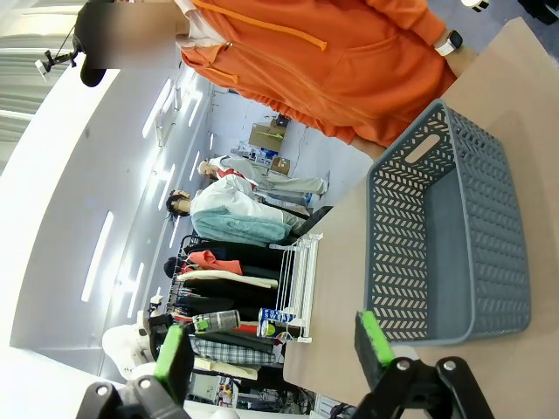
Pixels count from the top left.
The picture puts the point at (x=371, y=85) at a depth of 57.8 cm.
The distance between the lens and the point at (x=348, y=66) is 55.2 cm.
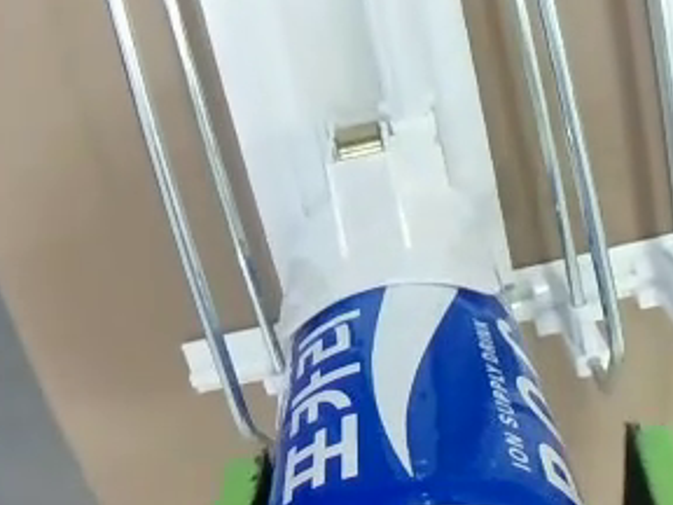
The picture puts the can at (x=412, y=445) at a depth of 11.1 cm.
The distance between the lens and the point at (x=33, y=265) is 24.2 cm.
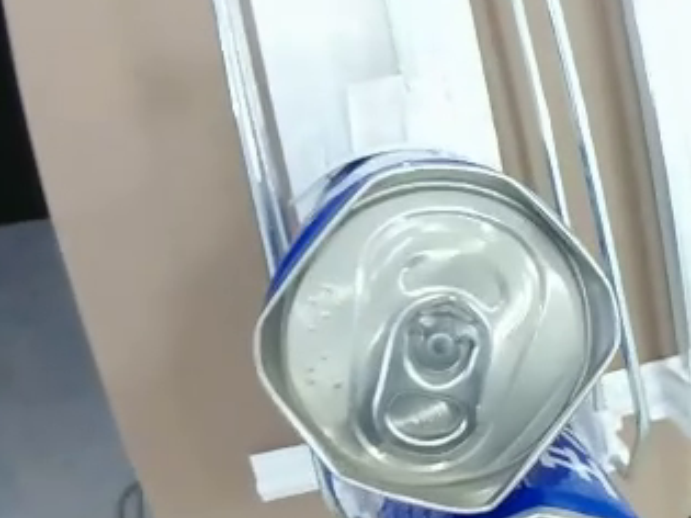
The picture puts the point at (x=608, y=23) at a depth of 23.8 cm.
The distance between the lens and the point at (x=689, y=64) is 23.6 cm.
